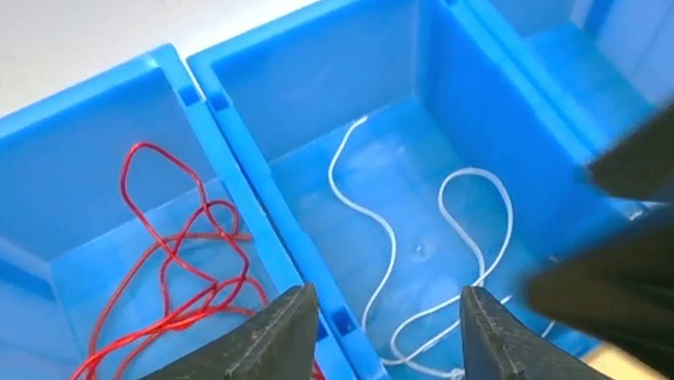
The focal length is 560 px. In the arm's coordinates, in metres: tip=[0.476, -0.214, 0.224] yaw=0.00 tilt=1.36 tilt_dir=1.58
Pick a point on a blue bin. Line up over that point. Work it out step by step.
Blue bin: pixel (46, 239)
Going straight down, the gripper lands at: (396, 376)
Error right in the picture ≈ -0.214 m
Error up in the picture ≈ 0.095 m
Picture right, in the arm's axes = (cos(yaw), sin(yaw)) = (cos(0.00), sin(0.00)) = (1.000, 0.000)
Picture up, in the arm's axes = (-sin(yaw), cos(yaw)) = (0.000, 1.000)
Move = error right × picture right + error up × picture up = -0.214 × (1.000, 0.000) + 0.095 × (0.000, 1.000) = (-0.214, 0.095) m
Target = tip + move = (0.476, -0.214) + (-0.214, 0.095) = (0.262, -0.119) m
Distance to move = √((-0.214)² + 0.095²) = 0.234 m
Already lined up (within 0.02 m)? 0.234 ≥ 0.02, so no
